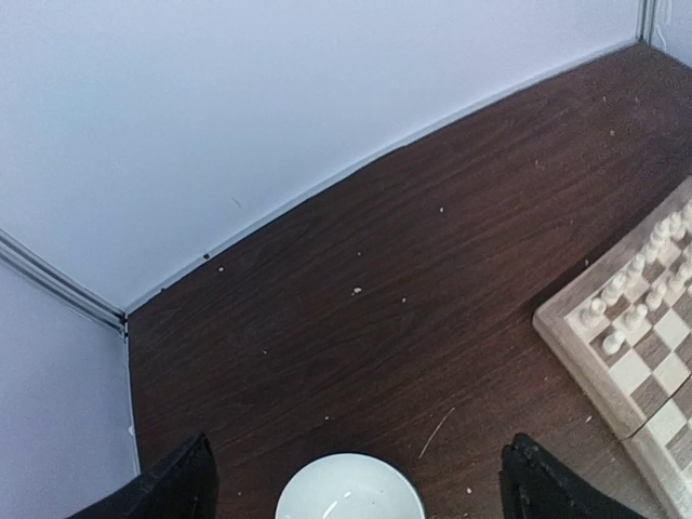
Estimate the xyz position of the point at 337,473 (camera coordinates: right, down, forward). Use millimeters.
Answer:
(-14, 162, 261)

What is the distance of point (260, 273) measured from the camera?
467 mm

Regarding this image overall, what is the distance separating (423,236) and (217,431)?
1.070 feet

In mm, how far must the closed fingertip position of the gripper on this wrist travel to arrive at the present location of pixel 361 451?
247

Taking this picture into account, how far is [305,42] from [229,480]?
1.652 feet

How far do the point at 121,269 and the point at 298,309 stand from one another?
0.32m

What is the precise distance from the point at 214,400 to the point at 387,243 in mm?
277

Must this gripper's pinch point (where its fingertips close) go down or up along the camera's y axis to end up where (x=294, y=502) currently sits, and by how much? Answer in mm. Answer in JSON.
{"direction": "down", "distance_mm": 135}

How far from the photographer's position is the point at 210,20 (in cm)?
31.2

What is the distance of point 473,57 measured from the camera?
45.9cm

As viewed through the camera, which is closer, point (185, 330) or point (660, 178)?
point (660, 178)

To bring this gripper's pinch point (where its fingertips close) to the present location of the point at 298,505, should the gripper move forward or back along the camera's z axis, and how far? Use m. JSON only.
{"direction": "forward", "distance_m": 0.161}

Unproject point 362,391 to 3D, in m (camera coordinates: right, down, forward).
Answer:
(0.007, 0.118, 0.342)

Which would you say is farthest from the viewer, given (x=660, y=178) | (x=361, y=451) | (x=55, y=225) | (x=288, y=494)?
(x=55, y=225)

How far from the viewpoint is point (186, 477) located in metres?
0.08

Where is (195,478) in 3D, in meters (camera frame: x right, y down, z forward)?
(-0.043, 0.056, 0.080)

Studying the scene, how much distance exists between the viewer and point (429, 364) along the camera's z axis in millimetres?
334

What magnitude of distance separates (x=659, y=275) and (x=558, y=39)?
0.45 m

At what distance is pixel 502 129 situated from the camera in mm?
459

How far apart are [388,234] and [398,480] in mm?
275

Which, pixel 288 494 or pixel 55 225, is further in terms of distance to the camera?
pixel 55 225

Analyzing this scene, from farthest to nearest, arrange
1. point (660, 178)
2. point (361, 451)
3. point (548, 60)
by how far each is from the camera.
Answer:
point (548, 60) → point (660, 178) → point (361, 451)

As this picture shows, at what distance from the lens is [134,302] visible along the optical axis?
0.54 metres

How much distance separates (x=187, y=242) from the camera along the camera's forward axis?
1.691 feet

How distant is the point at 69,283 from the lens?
0.46m

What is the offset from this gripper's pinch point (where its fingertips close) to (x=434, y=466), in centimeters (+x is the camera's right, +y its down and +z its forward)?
(6.8, 11.9, 19.1)
